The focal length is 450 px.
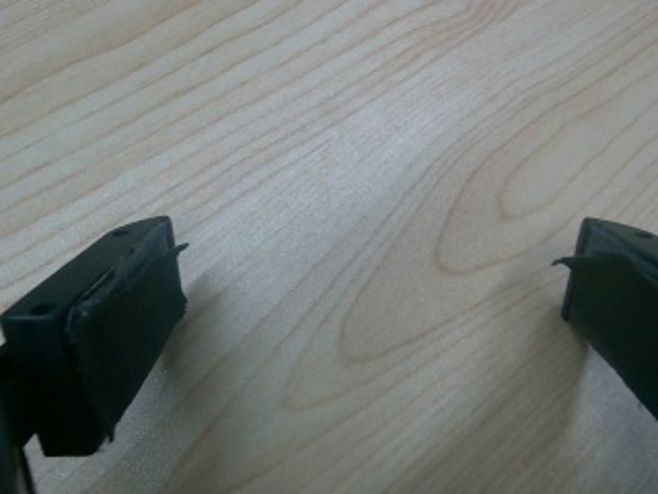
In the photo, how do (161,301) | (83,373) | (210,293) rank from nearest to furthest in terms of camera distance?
1. (83,373)
2. (161,301)
3. (210,293)

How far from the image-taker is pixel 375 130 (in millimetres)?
121

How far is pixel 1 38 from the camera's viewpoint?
5.27 inches

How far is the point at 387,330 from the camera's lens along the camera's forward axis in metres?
0.101

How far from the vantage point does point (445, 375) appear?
97 millimetres

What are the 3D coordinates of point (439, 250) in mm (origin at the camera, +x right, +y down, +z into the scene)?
(27, 1, 108)

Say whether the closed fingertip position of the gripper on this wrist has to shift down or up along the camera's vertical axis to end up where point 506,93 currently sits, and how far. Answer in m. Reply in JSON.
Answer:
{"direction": "up", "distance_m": 0.046}

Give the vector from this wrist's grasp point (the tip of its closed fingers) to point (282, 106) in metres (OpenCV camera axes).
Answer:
(-0.025, -0.041, 0.013)

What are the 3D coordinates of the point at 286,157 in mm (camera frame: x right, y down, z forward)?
(-11, -24, 118)

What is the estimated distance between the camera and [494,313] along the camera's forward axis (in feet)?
0.335

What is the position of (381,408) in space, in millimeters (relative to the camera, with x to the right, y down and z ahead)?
(11, 34, 95)

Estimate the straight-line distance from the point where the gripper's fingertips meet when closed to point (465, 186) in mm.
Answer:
29

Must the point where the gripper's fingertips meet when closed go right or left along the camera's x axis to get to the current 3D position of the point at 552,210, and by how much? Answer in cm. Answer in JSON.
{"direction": "right", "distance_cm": 4.4}

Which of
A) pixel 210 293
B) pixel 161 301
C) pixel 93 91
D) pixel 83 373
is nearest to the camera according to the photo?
pixel 83 373

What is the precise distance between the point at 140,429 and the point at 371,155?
0.084 m

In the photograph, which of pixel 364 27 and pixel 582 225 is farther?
pixel 364 27

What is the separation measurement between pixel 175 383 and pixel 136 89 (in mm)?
83

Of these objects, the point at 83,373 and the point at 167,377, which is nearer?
the point at 83,373

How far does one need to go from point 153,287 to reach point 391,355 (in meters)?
0.052

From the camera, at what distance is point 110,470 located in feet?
0.297

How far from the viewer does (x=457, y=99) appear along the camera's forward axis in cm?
12.5

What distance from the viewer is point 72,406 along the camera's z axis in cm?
6.3

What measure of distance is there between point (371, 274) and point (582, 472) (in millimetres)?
60

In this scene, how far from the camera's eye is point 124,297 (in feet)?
0.233

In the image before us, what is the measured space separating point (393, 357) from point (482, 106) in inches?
2.94

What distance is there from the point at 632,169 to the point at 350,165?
0.247 feet

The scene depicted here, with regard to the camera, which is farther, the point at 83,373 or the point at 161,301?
the point at 161,301
